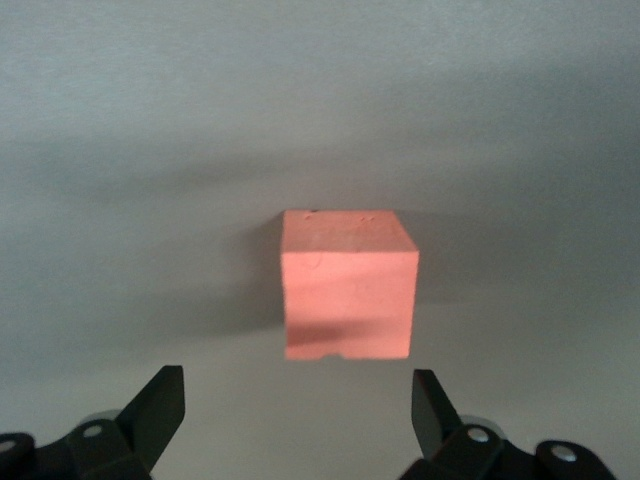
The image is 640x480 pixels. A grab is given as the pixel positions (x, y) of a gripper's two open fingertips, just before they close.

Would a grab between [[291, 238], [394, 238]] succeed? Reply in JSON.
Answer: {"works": false, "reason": "too_narrow"}

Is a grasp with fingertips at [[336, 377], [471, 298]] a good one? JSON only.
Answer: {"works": false, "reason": "slips"}

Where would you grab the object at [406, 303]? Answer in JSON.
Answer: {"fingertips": [[279, 325], [413, 224]]}

